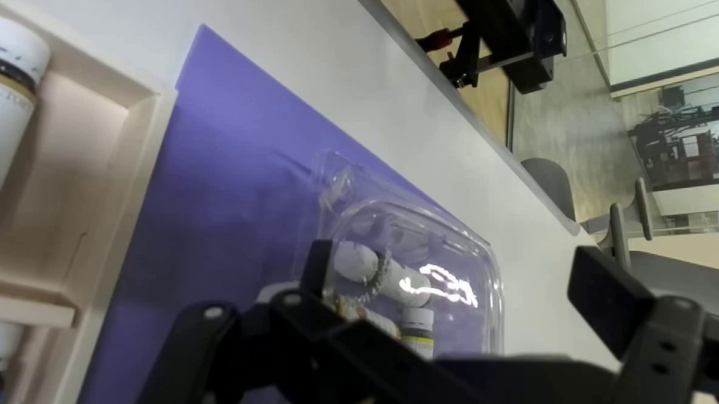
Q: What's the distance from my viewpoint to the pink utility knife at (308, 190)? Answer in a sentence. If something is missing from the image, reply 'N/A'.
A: N/A
